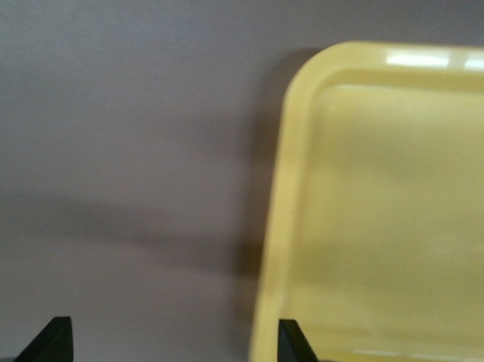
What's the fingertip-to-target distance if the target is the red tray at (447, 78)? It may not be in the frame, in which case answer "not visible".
not visible
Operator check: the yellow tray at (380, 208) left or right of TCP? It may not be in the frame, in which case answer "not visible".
Right
